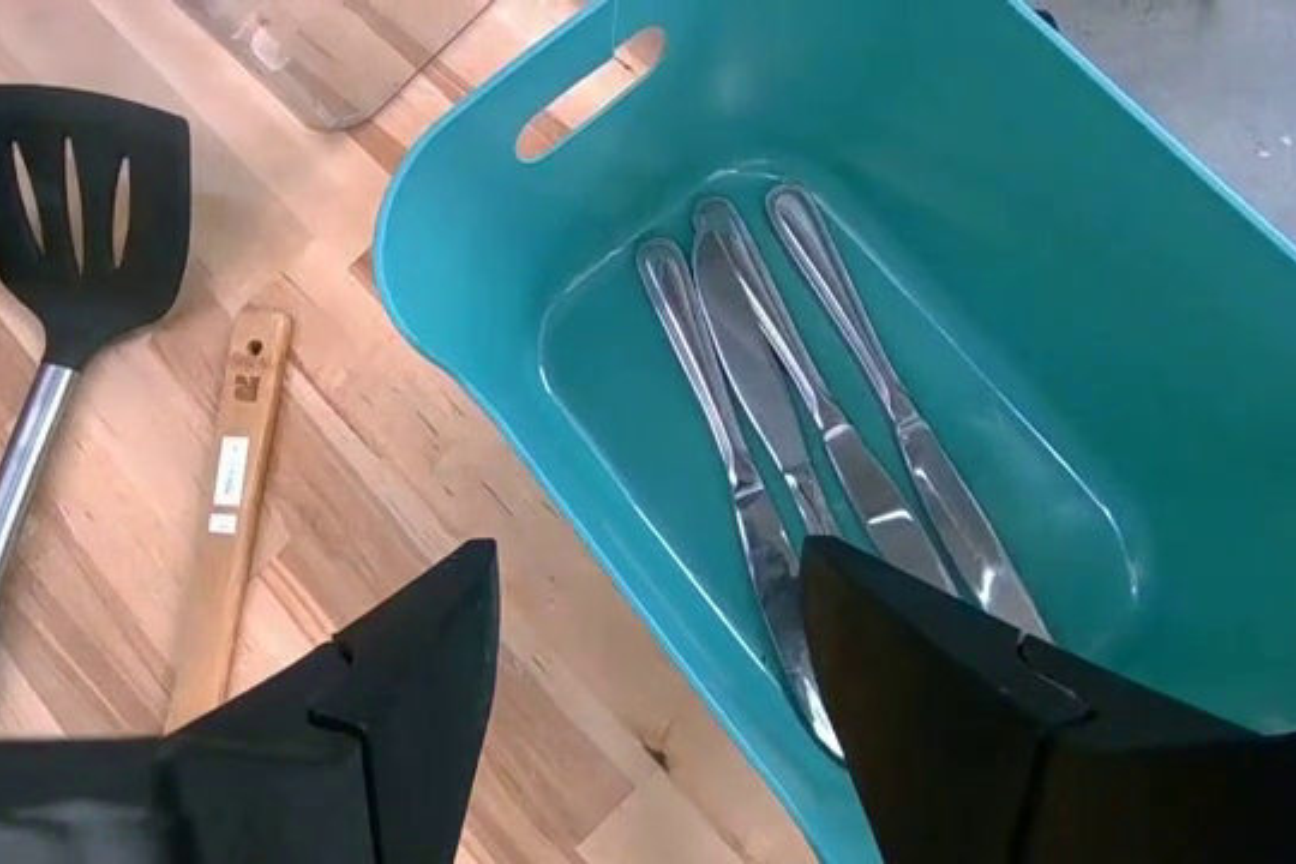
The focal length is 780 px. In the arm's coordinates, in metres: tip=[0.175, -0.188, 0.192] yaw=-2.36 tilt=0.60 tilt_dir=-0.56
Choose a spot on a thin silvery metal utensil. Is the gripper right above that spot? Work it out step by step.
Thin silvery metal utensil: pixel (661, 260)
Spot straight below the gripper: (690, 593)
Error right in the image ≈ -0.009 m
Error up in the image ≈ 0.137 m
Image right, in the arm's axes = (cos(yaw), sin(yaw)) = (cos(-2.36), sin(-2.36)) = (-0.710, -0.704)
Image up, in the arm's axes = (-sin(yaw), cos(yaw)) = (0.704, -0.710)
Move = error right * image right + error up * image up = -0.009 * (-0.710, -0.704) + 0.137 * (0.704, -0.710) = (0.103, -0.091) m
New position = tip + move = (0.175, -0.188) + (0.103, -0.091) = (0.278, -0.279) m
Distance to move = sqrt(0.103^2 + (-0.091)^2) = 0.137 m
Lined up (within 0.02 m)? 0.137 >= 0.02, so no
